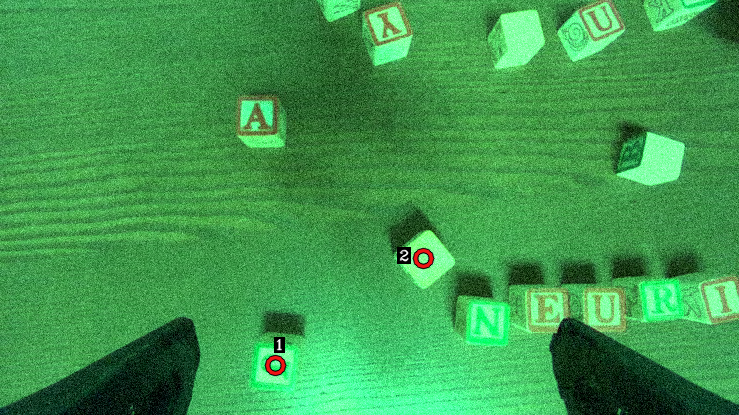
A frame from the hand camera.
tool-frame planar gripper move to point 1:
Left: 6 centimetres, then down: 13 centimetres
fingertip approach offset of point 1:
11 centimetres
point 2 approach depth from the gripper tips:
15 centimetres
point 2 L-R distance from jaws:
Right: 4 centimetres
